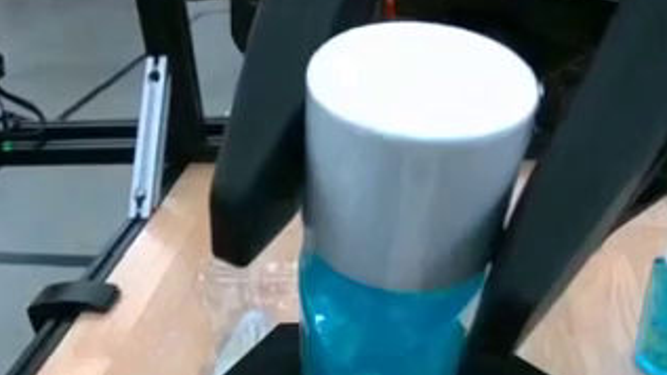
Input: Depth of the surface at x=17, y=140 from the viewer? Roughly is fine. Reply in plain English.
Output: From the viewpoint of this photo, the surface at x=17, y=140 is 71 centimetres away.
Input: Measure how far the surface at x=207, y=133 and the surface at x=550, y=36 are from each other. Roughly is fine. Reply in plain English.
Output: Going straight from the surface at x=207, y=133 to the surface at x=550, y=36 covers 58 centimetres.
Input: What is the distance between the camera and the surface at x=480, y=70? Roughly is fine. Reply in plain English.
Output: The distance from the camera to the surface at x=480, y=70 is 7 centimetres.
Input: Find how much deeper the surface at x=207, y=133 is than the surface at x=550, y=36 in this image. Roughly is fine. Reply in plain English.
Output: Relative to the camera, the surface at x=207, y=133 is deeper than the surface at x=550, y=36 by 55 centimetres.
